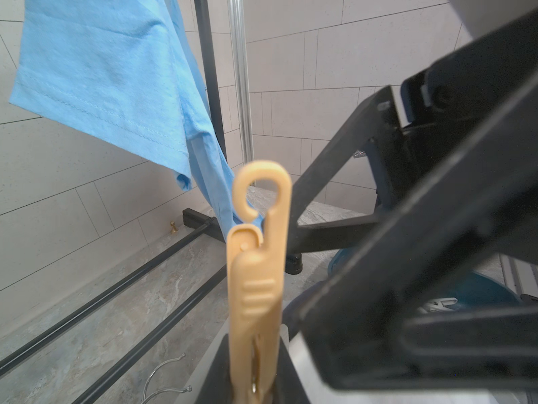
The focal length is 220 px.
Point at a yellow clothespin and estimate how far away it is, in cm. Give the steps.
Location: (262, 310)
Endpoints: (227, 280), (283, 285)
Span in pixels = sqrt((283 - 227)**2 + (285 - 280)**2) = 56 px
Actual span ~ 1.6 cm
Depth = focal length * actual span / span in pixels = 220 * 1.6 / 56 = 6.3 cm
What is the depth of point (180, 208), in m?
0.689
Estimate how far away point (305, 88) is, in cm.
67.0
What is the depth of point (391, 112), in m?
0.112
